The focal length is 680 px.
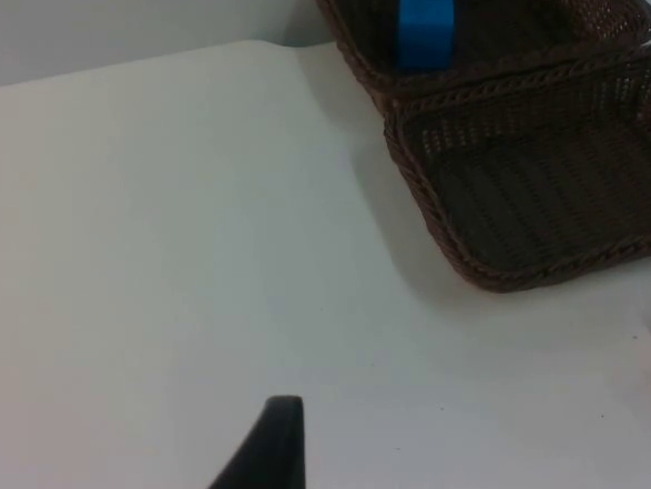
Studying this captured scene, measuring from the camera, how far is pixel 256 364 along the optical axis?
1.627 ft

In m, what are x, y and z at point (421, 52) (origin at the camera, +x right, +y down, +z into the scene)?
(0.089, -0.178, 0.637)

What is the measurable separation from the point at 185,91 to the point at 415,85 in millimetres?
231

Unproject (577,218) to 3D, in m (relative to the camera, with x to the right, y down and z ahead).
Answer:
(0.205, -0.021, 0.557)

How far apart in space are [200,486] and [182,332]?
11.6cm

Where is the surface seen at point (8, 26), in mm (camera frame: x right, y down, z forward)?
(-284, -196, 618)

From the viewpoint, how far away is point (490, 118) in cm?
58.6

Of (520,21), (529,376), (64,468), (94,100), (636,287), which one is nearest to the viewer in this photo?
(64,468)

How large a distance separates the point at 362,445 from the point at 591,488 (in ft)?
0.496

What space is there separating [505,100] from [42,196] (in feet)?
1.318

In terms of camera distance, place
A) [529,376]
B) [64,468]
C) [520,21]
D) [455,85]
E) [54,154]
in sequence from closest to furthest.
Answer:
[64,468] < [529,376] < [455,85] < [54,154] < [520,21]

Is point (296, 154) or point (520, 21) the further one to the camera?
point (520, 21)

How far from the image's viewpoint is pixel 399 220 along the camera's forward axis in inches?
22.63

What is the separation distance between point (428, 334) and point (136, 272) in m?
0.234

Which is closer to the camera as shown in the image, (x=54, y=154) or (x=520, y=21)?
(x=54, y=154)

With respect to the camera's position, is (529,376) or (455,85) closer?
(529,376)

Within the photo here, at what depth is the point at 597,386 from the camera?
1.598 feet

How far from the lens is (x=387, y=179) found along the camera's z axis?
601mm

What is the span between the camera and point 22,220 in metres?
0.571

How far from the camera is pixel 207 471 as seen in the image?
1.477ft

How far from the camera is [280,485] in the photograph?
0.274 feet

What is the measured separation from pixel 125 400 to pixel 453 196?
0.302m

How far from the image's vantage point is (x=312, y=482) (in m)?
0.446
